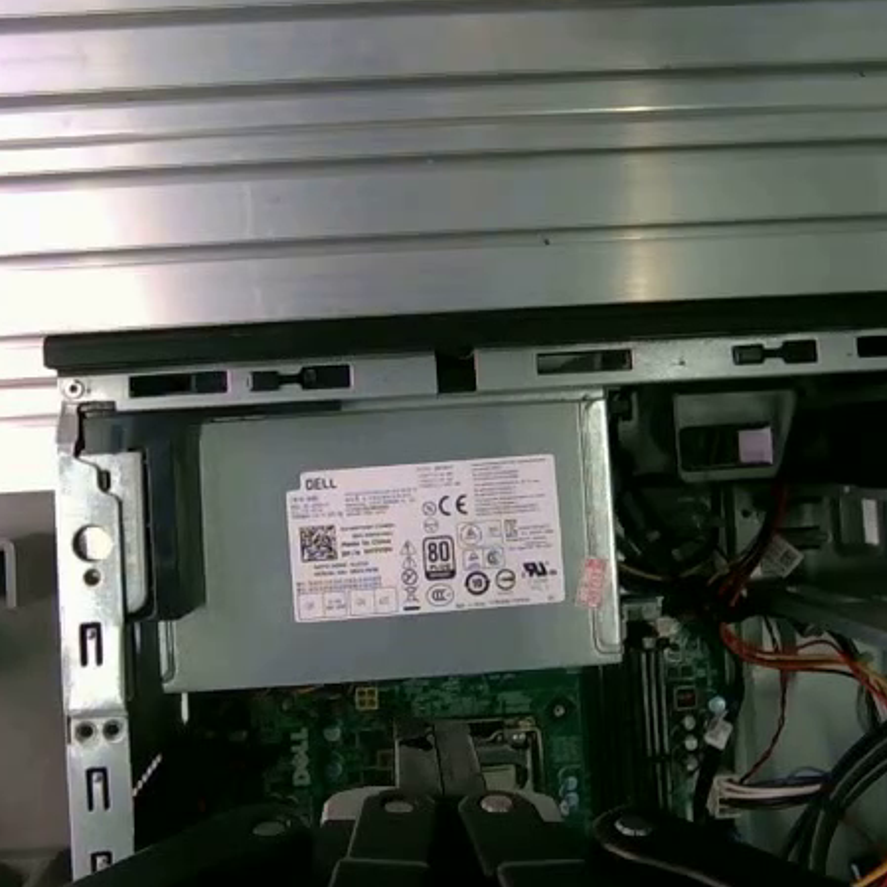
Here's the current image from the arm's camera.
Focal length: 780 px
Need the power-supply box's length.
Options: 116 millimeters | 996 millimeters | 486 millimeters | 237 millimeters
Answer:
116 millimeters
Let me know the depth of the power-supply box.
Options: 676 millimeters | 322 millimeters | 466 millimeters | 222 millimeters
Answer:
222 millimeters
Ignore everything else; how wide is the power-supply box?
Options: 76 millimeters | 148 millimeters
Answer:
76 millimeters
